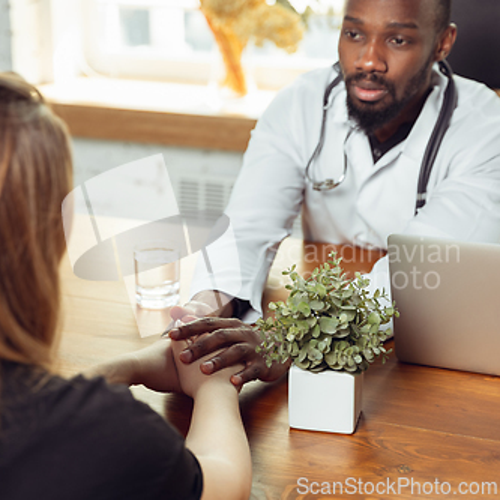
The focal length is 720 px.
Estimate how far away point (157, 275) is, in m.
1.304
